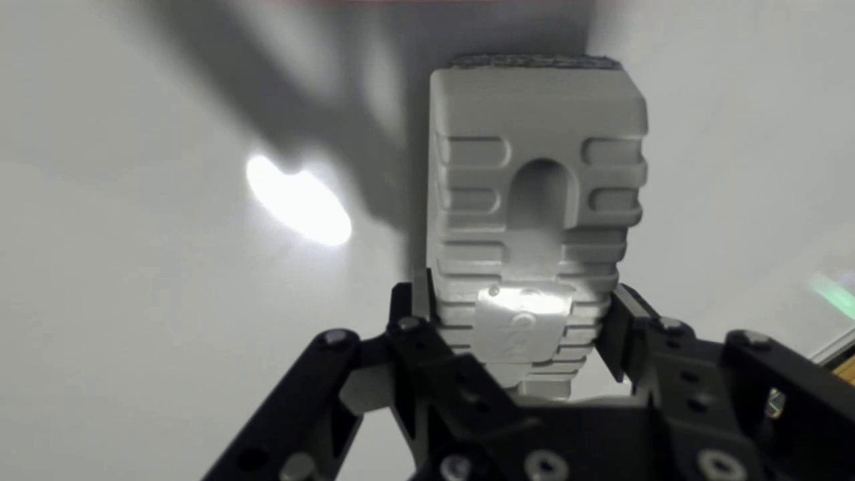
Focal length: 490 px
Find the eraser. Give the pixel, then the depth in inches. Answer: <534, 213>, 5.3 inches
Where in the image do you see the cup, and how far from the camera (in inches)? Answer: I can't tell, because I don't see any cup.
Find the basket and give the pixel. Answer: This photo doesn't show any basket.
